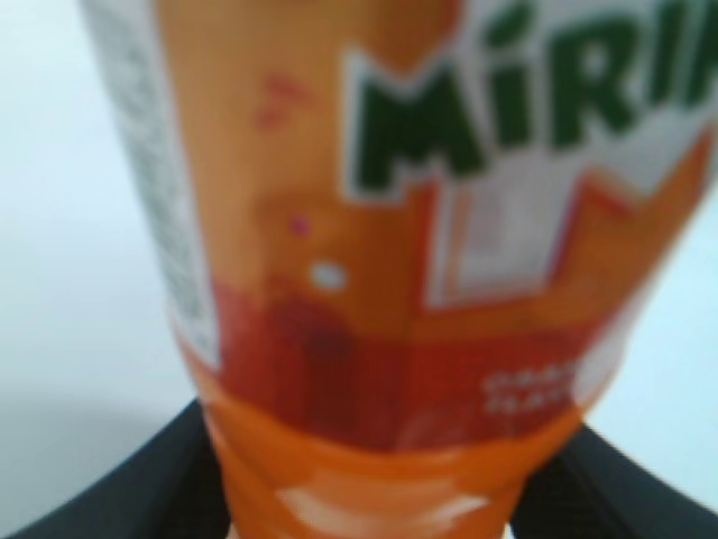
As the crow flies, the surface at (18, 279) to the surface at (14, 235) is 27 mm.
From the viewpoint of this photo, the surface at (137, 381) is 171 mm away.
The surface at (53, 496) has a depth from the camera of 146 mm.
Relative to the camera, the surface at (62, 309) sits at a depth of 192 mm.
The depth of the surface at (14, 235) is 219 mm.
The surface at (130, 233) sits 221 mm from the camera.
